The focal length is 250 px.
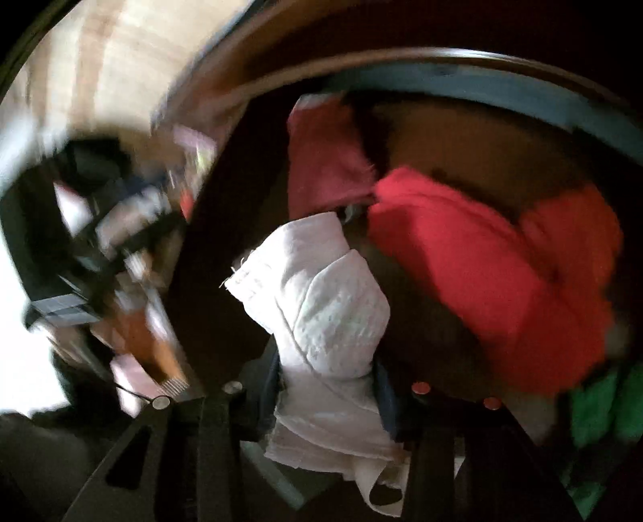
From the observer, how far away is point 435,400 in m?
0.07

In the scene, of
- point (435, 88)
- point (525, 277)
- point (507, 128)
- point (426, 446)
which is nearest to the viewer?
point (426, 446)

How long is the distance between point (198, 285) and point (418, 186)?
0.23 metres

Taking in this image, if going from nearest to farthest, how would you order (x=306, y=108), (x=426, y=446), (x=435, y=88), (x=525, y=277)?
(x=426, y=446)
(x=525, y=277)
(x=435, y=88)
(x=306, y=108)

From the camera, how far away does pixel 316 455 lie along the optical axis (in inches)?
3.49

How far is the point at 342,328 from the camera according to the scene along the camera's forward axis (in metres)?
0.10

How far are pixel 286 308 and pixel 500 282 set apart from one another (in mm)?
99

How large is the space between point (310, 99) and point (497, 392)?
28.4 cm

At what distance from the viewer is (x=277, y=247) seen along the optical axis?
0.363 feet

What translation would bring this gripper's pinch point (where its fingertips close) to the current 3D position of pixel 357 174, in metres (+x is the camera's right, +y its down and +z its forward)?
(0.023, -0.113, 0.043)

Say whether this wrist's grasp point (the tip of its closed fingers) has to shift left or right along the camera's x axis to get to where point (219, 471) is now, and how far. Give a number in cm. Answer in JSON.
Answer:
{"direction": "left", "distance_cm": 2.7}

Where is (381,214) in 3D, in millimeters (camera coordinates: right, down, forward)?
(34, -37, 142)

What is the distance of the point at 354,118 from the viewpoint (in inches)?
7.47

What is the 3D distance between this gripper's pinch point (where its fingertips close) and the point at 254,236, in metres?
0.18

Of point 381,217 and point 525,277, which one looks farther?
point 381,217

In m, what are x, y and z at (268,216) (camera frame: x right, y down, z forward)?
(-0.061, -0.064, 0.256)

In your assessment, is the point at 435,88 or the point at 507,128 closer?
the point at 507,128

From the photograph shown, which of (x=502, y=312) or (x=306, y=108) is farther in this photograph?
(x=306, y=108)

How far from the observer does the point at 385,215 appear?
141mm

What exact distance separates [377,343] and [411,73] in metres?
0.20

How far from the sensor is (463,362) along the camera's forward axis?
4.84 inches

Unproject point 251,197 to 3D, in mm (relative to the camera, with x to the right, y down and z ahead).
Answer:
(-80, -86, 251)

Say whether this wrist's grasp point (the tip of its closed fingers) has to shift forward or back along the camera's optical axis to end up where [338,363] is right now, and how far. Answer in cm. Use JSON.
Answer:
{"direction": "back", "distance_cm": 3.8}

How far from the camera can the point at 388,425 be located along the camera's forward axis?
7.0cm

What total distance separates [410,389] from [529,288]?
0.07m

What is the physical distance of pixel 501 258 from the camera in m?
0.10

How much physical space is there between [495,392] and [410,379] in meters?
0.07
